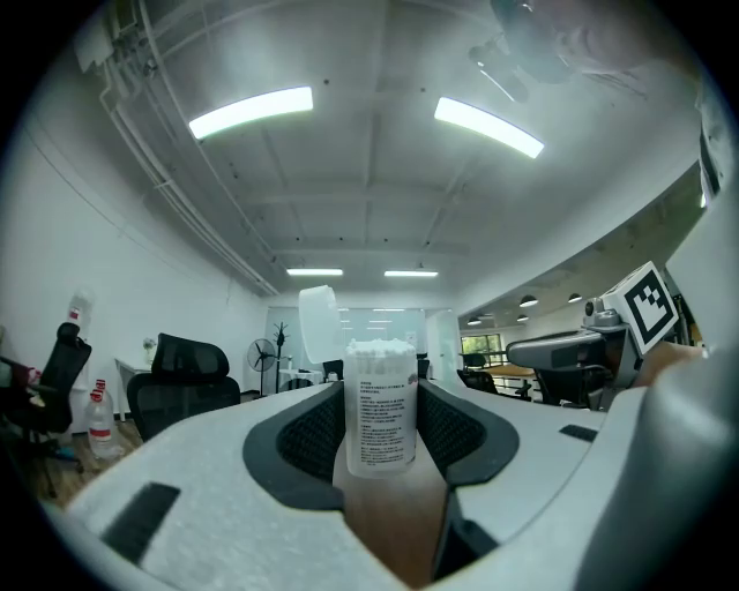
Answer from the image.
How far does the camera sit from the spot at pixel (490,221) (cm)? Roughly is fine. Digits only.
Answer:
332
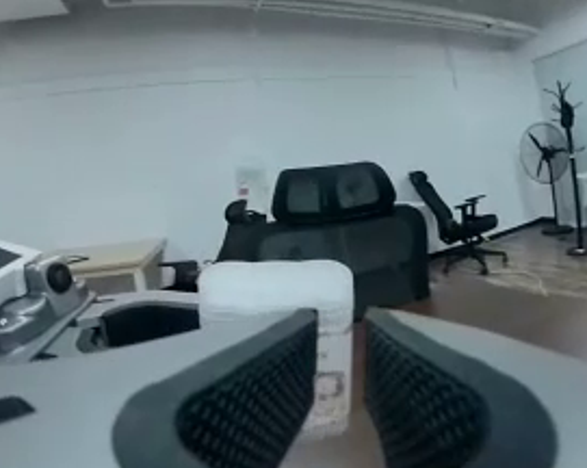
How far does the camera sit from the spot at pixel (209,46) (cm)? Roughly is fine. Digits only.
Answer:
272
